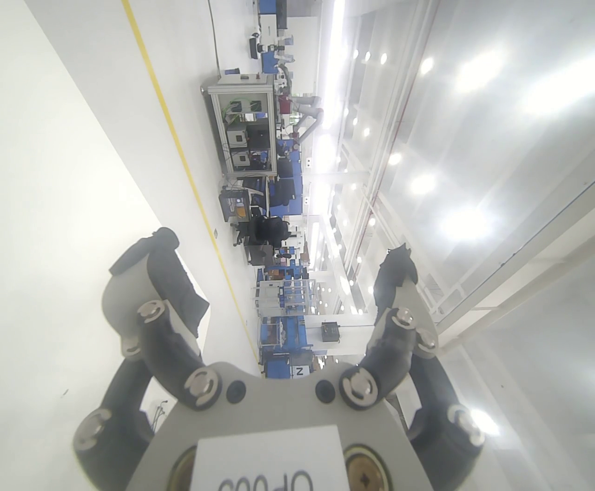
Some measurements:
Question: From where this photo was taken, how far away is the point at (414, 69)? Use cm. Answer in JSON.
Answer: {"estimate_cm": 399.3}

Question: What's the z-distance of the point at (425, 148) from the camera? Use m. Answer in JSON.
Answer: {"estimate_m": 4.100}

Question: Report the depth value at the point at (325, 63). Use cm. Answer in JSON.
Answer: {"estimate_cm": 514.5}

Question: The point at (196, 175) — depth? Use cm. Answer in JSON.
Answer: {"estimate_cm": 229.4}

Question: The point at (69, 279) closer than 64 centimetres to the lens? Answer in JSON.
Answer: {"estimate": true}

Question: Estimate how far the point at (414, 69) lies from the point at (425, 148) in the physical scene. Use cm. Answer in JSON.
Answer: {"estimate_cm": 150.5}

